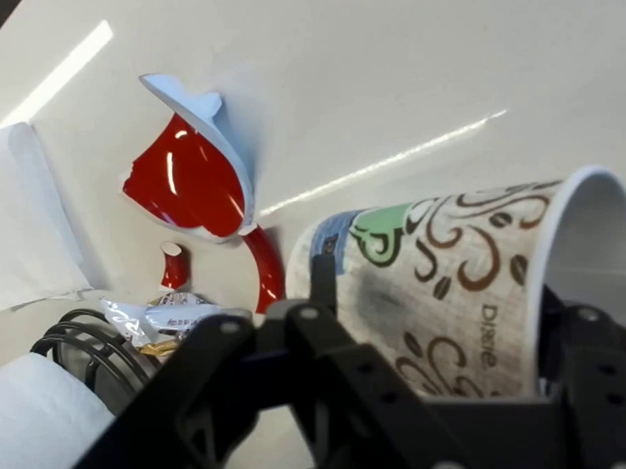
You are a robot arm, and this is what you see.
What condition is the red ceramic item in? It is broken into pieces.
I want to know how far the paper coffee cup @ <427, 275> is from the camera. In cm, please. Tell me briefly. 14.7 centimeters, roughly.
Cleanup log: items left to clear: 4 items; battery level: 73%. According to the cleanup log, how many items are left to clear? There are 4 items left to clear.
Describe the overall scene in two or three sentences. A black gripper reaches over a pale, shiny surface and has a patterned Dixie paper cup between its jaws. Nearby lie broken pieces of red ceramic with a pale inside, along with a crumpled wrapper. Black cable loops and white paper-like items sit along the left side.
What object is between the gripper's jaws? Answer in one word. Cup
